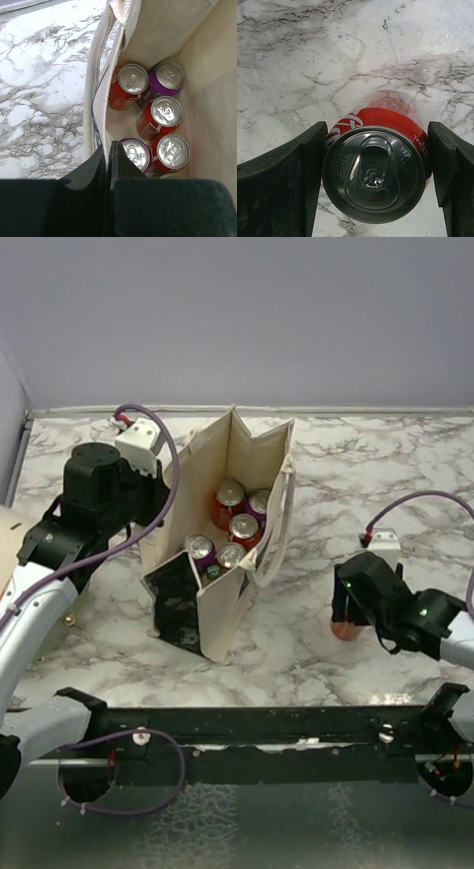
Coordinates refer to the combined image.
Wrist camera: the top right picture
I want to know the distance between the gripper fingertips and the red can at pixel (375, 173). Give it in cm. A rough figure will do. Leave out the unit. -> 4
